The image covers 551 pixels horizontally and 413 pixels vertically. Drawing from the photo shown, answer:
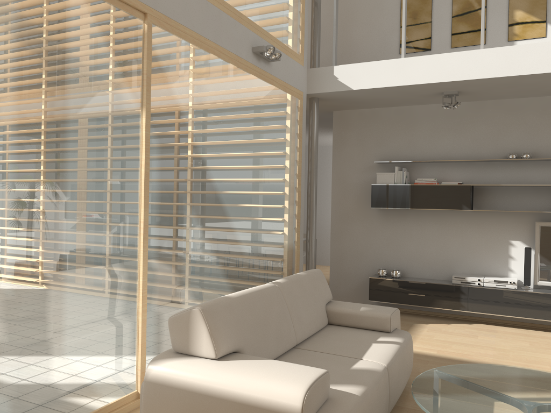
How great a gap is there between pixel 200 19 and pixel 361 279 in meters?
4.11

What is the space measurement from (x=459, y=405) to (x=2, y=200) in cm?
253

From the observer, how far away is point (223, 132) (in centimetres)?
407

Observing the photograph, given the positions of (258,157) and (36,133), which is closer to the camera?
(36,133)

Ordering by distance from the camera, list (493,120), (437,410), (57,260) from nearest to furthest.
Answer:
(437,410) < (57,260) < (493,120)

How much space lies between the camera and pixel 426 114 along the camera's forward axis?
614 cm

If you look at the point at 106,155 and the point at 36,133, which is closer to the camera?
the point at 36,133

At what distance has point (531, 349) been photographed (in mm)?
4701

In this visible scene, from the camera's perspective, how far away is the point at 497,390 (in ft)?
8.78

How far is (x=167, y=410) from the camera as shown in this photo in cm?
238

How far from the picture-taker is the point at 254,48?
4472mm

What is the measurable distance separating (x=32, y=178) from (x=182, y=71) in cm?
149

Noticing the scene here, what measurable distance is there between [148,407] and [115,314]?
2.59 ft

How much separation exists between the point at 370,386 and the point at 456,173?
13.3 ft

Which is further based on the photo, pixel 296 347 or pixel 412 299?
pixel 412 299

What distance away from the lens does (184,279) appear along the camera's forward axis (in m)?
3.63

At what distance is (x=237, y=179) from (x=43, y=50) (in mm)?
2061

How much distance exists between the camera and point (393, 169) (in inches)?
249

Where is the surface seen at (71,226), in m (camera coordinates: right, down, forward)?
(-1.16, 0.11, 2.72)

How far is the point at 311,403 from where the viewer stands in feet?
7.05

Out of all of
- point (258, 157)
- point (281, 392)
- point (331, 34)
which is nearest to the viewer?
point (281, 392)

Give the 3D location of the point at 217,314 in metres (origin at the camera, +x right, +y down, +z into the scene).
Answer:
(-0.31, 0.58, 2.55)

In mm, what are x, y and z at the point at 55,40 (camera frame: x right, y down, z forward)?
(-1198, -902, 2594)
